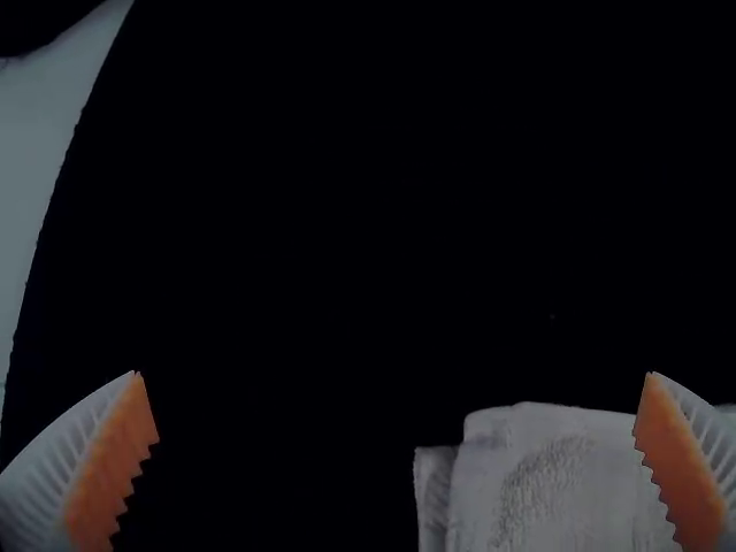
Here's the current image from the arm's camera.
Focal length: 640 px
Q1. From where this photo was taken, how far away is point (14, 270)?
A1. approximately 393 mm

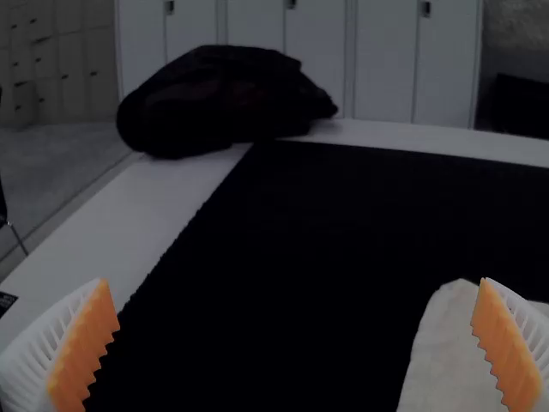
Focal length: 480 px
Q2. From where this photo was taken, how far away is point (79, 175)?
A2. approximately 2770 mm

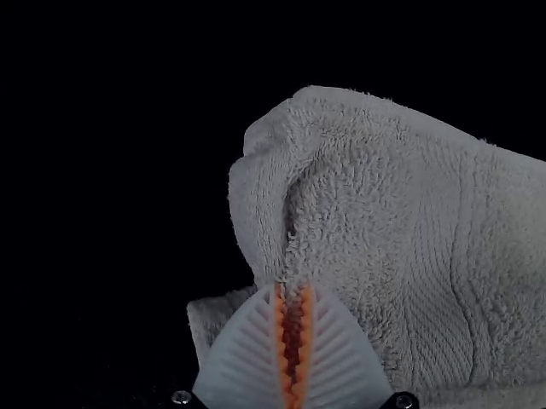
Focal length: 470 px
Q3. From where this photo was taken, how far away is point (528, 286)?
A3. approximately 158 mm

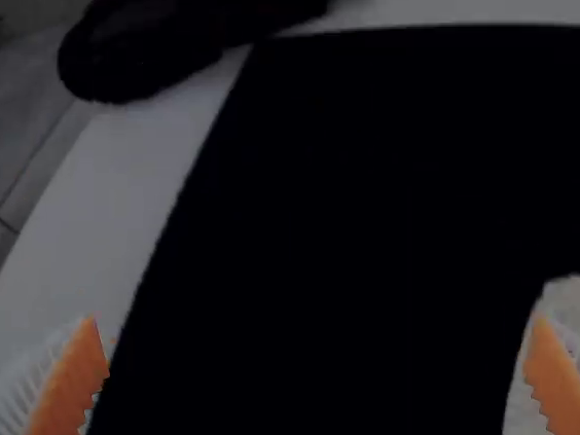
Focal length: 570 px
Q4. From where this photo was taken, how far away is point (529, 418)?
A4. approximately 285 mm

